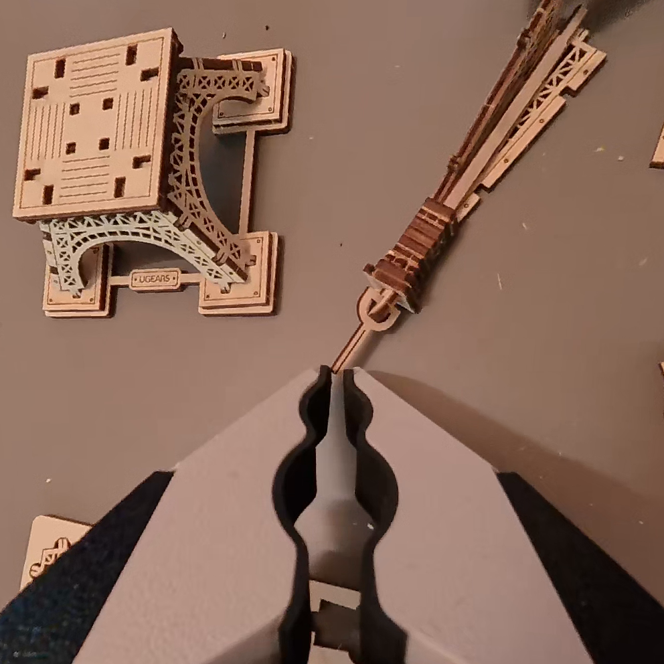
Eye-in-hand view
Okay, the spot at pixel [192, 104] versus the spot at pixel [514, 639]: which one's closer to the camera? Out of the spot at pixel [192, 104] and the spot at pixel [514, 639], closest to the camera is the spot at pixel [514, 639].
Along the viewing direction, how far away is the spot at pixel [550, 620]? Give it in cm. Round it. From the lens, the spot at pixel [550, 620] is about 6 centimetres away.
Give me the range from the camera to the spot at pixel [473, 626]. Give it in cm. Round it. The spot at pixel [473, 626] is at a depth of 6 centimetres.
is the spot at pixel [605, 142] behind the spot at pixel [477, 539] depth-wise Yes
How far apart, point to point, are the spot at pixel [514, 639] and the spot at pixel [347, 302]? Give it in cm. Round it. The real-world distance between the spot at pixel [514, 639] and the spot at pixel [347, 302] is approximately 11 centimetres.
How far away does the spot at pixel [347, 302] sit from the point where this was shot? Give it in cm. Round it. The estimated depth of the spot at pixel [347, 302] from the camera is 17 centimetres.
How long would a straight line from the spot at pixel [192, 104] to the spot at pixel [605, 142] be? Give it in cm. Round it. Measured in 3D, the distance from the spot at pixel [192, 104] to the spot at pixel [605, 142] is 11 centimetres.
